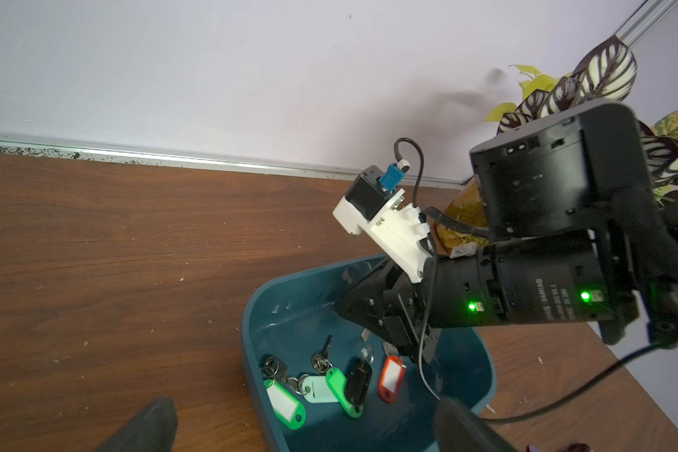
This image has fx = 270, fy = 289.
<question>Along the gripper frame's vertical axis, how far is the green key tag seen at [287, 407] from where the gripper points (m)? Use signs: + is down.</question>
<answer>+0.14</answer>
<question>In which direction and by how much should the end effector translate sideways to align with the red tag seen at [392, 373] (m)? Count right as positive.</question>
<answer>+0.10</answer>
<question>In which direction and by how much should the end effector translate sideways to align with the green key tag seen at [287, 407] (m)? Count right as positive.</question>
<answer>-0.01</answer>
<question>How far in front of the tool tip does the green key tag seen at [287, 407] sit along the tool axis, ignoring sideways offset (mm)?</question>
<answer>97</answer>
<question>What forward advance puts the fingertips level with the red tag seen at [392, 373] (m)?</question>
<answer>0.15</answer>
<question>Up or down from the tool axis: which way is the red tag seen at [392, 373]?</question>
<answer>down</answer>
